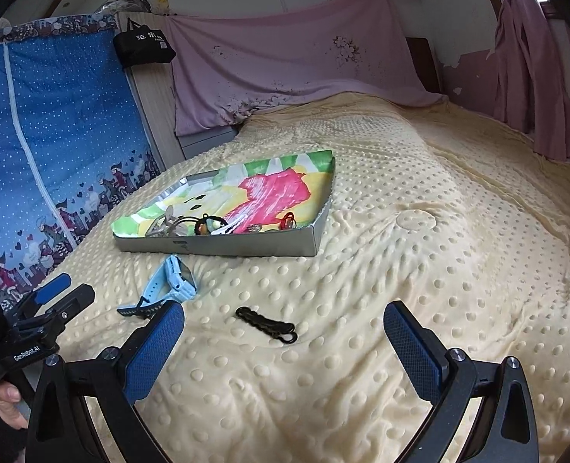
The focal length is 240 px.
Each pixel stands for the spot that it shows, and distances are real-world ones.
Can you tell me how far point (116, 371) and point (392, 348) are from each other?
0.522 feet

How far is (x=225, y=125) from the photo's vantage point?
1365 mm

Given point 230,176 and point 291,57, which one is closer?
point 230,176

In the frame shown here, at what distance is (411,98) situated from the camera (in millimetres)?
1110

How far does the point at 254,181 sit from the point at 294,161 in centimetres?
8.5

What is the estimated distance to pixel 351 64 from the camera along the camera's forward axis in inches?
50.94

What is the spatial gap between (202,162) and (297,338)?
0.655 meters

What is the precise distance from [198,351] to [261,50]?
6.034 feet

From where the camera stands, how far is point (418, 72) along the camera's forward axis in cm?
120.1

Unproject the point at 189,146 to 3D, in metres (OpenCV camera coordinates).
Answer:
(-0.663, -0.593, 1.490)

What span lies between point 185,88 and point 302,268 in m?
1.725

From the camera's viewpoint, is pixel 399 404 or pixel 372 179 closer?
pixel 399 404

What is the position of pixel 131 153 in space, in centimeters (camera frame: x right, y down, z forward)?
(-81.1, -41.7, 102.5)

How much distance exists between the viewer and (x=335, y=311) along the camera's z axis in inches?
6.88

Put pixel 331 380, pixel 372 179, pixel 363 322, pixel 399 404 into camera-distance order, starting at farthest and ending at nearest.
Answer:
pixel 372 179 → pixel 363 322 → pixel 331 380 → pixel 399 404

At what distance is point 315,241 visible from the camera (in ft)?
0.760

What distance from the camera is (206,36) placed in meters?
1.304

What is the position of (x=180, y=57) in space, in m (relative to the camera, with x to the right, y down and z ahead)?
(-0.775, -1.314, 1.309)

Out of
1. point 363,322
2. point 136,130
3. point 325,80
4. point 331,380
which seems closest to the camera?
point 331,380

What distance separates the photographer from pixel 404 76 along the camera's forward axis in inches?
48.19

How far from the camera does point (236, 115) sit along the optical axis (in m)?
1.332

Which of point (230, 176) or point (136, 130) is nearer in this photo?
point (230, 176)

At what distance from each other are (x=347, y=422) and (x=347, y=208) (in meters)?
0.253
